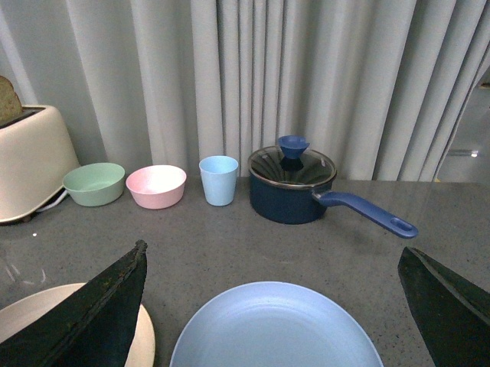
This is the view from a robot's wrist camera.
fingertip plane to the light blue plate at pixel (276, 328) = 159 mm
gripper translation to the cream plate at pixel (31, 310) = Left: 270 mm, then down: 244 mm, then forward: 167 mm
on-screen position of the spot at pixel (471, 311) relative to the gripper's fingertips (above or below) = Below
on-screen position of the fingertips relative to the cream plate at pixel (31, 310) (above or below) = Above
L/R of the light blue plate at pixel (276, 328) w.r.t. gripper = Right
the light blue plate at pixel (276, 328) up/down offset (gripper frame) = Down: 266 mm
